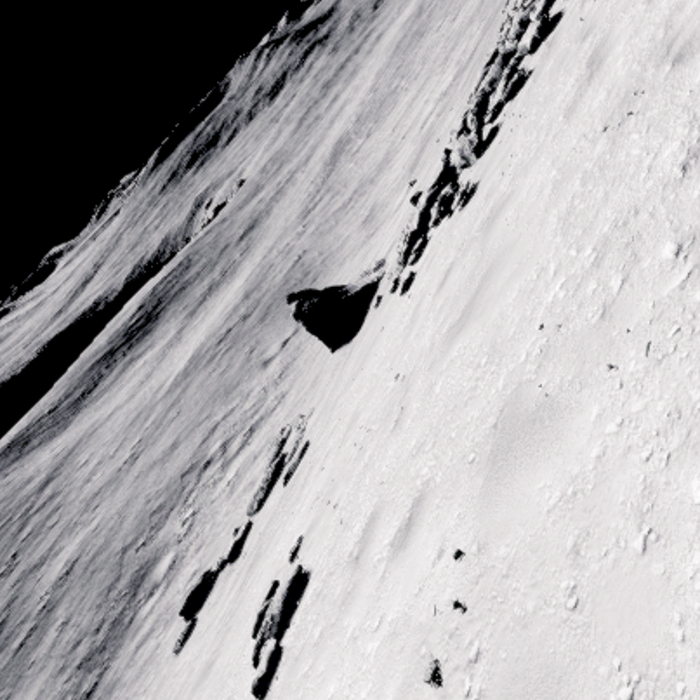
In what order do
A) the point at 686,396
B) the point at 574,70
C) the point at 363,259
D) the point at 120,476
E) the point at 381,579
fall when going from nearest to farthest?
the point at 686,396
the point at 381,579
the point at 574,70
the point at 363,259
the point at 120,476

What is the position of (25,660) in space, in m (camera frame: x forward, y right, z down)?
(26.19, -12.73, 12.20)

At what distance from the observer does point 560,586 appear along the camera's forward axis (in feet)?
7.26

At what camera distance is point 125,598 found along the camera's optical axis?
21735 mm

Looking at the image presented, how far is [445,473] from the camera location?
3986 millimetres

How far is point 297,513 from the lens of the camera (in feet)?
34.1

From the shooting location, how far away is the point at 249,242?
56347mm

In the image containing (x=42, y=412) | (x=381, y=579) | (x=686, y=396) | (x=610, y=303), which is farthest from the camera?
(x=42, y=412)

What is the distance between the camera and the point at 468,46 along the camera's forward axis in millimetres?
29082

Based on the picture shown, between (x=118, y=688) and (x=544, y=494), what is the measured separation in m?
18.7

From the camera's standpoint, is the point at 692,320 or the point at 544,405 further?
the point at 544,405

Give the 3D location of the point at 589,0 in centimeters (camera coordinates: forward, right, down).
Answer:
(798, 389, -568)

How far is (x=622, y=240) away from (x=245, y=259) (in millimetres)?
50558

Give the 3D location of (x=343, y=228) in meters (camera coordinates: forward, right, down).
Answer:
(29.08, -0.24, -6.55)

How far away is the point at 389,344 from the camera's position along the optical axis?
9548mm

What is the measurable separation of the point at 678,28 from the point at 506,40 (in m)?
12.8

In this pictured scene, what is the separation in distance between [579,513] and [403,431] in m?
3.46

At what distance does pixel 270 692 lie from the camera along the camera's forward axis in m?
6.08

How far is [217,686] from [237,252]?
168 ft

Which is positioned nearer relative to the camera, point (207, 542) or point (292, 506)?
point (292, 506)

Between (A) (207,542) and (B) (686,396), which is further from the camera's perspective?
(A) (207,542)

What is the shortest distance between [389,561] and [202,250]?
231ft

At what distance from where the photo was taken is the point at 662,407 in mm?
2087
